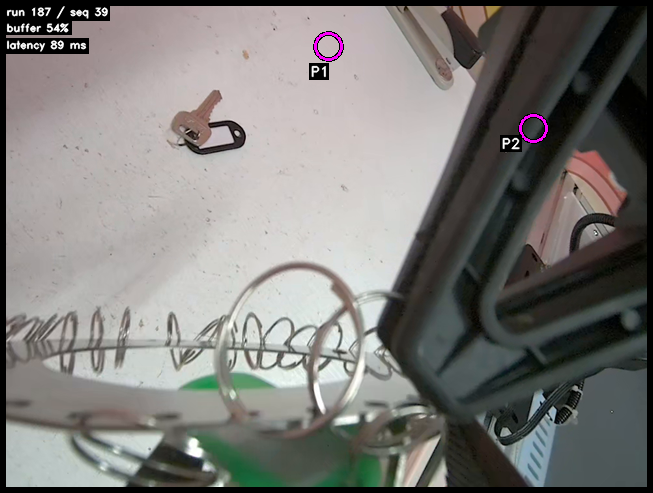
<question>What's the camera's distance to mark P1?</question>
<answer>0.422 meters.</answer>
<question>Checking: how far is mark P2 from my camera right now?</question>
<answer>0.064 meters.</answer>
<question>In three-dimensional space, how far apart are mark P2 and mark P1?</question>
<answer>0.399 meters.</answer>
